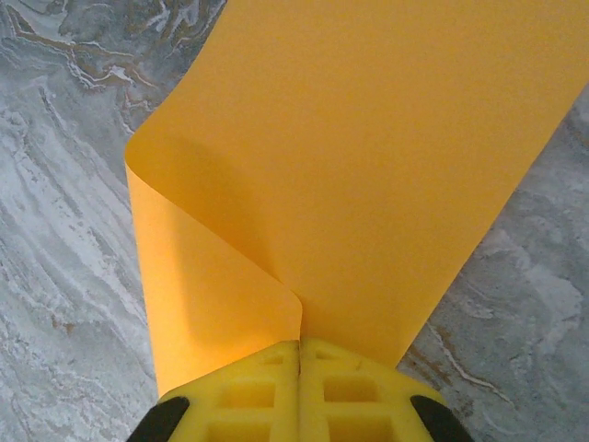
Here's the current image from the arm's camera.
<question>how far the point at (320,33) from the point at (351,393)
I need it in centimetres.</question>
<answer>9.0cm</answer>
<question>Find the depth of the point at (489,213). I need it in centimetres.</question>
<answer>8.3cm</answer>
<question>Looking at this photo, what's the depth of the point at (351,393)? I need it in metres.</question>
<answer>0.072m</answer>
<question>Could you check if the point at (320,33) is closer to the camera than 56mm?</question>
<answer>No</answer>
